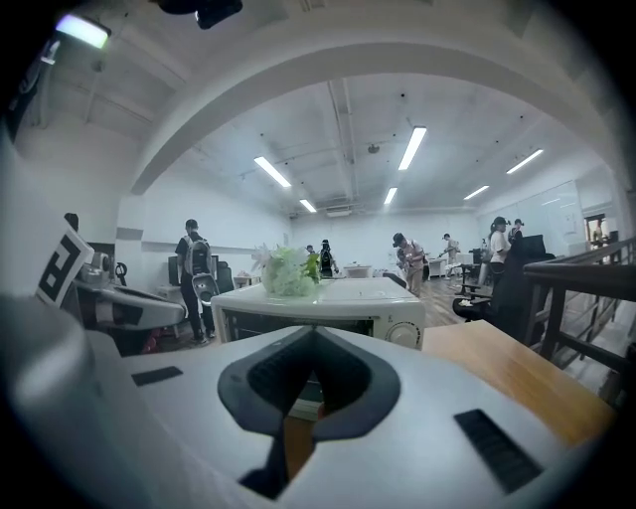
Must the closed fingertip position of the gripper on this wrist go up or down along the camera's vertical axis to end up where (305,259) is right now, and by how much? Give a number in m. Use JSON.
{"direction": "up", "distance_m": 0.039}

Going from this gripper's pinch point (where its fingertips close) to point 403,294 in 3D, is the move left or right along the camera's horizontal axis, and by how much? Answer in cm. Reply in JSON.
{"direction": "right", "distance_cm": 16.0}

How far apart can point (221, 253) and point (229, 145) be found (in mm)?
2290

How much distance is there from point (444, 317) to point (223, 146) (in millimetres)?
4942

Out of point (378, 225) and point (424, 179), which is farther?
point (378, 225)

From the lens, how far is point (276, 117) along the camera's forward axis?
1.99 m

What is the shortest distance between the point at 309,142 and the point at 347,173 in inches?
57.10

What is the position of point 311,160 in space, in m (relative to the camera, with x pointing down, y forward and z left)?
(-2.178, 3.219, 0.123)

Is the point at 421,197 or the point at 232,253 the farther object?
the point at 421,197

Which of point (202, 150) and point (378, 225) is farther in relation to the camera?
point (378, 225)

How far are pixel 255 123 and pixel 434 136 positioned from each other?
351.3 centimetres

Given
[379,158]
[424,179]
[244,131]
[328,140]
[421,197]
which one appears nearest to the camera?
[244,131]

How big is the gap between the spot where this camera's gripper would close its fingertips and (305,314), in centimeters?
14.1

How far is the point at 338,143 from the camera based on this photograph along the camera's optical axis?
262.5 cm

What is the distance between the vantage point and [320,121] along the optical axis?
7.063 feet

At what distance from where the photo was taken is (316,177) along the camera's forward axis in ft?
12.80

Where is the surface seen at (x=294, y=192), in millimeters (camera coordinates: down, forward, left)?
(-1897, 4493, 693)

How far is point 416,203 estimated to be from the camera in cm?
453.4

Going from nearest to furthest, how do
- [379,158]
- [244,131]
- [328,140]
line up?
[244,131] → [328,140] → [379,158]

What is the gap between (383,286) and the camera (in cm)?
31.0

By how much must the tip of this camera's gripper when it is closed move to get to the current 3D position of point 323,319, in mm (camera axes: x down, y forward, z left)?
(58, 130, -18)

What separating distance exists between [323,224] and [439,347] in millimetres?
5315

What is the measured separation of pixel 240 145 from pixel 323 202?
135.22 inches

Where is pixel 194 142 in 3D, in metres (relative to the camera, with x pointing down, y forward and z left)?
(-0.936, 0.888, 1.038)

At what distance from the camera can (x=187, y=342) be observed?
149.6 centimetres

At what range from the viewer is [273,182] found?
12.516ft

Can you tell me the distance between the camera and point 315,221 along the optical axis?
561.6 cm
